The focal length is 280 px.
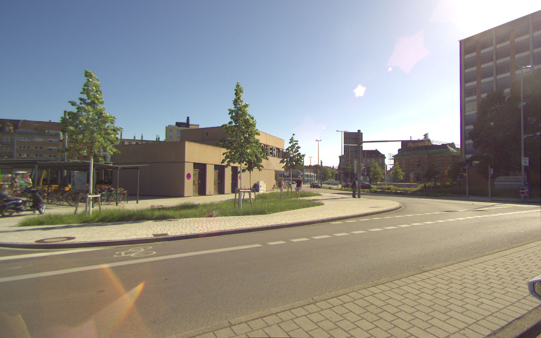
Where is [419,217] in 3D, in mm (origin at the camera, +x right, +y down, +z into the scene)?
(5702, 1706, 10735)

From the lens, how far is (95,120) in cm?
1118

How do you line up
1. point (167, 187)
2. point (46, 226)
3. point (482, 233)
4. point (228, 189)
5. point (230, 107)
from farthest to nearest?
point (228, 189), point (167, 187), point (230, 107), point (46, 226), point (482, 233)

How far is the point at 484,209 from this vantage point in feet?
44.2

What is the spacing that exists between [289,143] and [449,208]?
15.7m

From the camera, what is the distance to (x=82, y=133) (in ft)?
37.1

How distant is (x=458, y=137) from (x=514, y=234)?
3150 inches

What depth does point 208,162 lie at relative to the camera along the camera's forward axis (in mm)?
26283

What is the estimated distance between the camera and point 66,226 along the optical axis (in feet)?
29.1

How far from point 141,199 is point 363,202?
15330 mm

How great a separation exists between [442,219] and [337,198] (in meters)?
11.7

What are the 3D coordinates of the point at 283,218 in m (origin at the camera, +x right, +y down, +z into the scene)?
(0.38, 1.63, 9.89)

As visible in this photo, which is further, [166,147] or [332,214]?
[166,147]

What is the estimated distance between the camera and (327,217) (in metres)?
10.5

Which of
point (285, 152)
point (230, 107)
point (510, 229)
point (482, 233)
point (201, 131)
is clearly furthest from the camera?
point (201, 131)

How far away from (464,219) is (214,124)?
27642 mm

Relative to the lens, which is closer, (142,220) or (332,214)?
(142,220)

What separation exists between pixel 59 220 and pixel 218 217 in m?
5.73

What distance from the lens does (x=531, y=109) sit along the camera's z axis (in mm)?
38941

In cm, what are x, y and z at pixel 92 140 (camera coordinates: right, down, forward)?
(-708, -116, 1093)

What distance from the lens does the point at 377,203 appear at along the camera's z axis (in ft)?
54.5

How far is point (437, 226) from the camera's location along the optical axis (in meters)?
8.68

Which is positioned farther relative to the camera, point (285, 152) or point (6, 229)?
point (285, 152)
